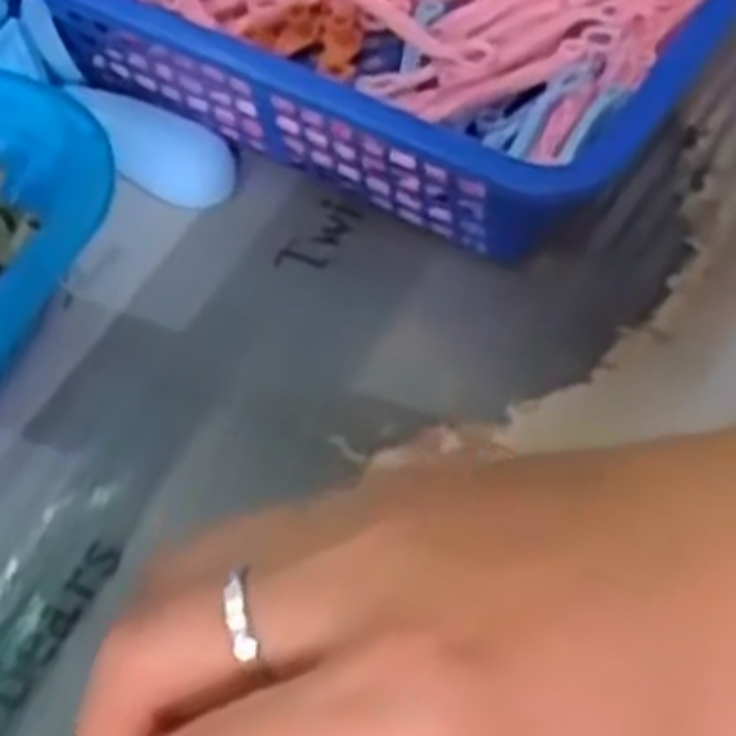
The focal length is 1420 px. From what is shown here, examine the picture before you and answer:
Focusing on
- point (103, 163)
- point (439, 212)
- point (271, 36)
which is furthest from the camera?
point (271, 36)

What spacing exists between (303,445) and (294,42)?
170mm

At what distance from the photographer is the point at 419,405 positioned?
394 millimetres

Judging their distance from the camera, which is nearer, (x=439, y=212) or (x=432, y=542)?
(x=432, y=542)

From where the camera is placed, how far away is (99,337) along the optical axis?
0.412 m

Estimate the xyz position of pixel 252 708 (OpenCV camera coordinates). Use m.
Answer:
(-0.018, 0.051, 0.217)

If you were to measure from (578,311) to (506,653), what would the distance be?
8.74 inches

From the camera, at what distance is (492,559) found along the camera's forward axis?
0.736 ft

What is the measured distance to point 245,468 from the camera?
1.243 ft

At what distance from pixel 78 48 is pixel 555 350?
0.183 m

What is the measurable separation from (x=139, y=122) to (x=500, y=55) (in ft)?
0.400

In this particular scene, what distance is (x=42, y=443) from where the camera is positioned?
386mm

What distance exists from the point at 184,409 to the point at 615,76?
0.183 metres

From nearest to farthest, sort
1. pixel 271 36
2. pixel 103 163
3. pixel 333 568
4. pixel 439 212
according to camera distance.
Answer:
pixel 333 568, pixel 103 163, pixel 439 212, pixel 271 36

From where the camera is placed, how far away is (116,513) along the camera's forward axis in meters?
0.370

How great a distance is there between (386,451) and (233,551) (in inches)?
5.57

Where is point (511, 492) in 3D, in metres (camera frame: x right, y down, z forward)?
(0.023, 0.020, 0.237)

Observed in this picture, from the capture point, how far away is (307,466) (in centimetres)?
37.8

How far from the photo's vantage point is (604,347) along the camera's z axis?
1.356ft

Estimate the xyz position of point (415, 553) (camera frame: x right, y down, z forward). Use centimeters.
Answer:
(0.7, 2.9, 22.5)

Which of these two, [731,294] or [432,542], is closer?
[432,542]

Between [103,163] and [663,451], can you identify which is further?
[103,163]

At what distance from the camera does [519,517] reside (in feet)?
0.761
